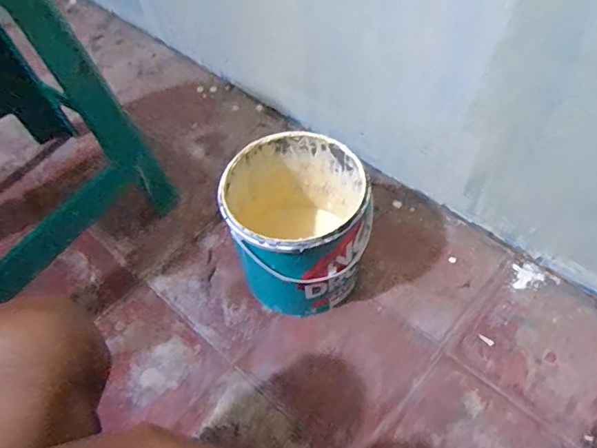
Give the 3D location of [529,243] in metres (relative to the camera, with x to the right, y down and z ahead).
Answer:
(0.342, 0.029, 0.738)

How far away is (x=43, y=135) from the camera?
3.141ft

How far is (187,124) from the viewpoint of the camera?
988 mm

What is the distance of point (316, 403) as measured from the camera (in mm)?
649

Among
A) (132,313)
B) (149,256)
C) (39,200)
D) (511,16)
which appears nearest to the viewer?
(511,16)

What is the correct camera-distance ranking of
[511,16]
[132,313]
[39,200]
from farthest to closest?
[39,200], [132,313], [511,16]

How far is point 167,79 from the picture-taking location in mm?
1101

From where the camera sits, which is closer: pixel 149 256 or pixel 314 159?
pixel 314 159

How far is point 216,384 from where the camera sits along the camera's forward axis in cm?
67.6

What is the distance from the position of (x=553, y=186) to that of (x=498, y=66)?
17.8cm

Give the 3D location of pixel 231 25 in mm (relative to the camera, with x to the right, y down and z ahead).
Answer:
(-135, -399, 1005)

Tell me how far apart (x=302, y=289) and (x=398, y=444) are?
0.22 meters

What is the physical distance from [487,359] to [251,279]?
13.14 inches

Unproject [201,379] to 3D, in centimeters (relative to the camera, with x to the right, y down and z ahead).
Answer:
(-13.3, 21.3, 68.3)

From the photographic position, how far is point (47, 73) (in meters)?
0.86

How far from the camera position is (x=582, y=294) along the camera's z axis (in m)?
0.71

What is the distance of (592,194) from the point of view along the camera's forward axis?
616 mm

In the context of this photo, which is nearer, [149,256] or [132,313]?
[132,313]

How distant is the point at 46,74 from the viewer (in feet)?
2.82

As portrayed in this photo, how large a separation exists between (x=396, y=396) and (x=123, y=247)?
0.49 metres

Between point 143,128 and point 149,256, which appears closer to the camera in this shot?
point 149,256

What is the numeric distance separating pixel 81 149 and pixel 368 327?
65.2 cm

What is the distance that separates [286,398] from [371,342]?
13.9cm
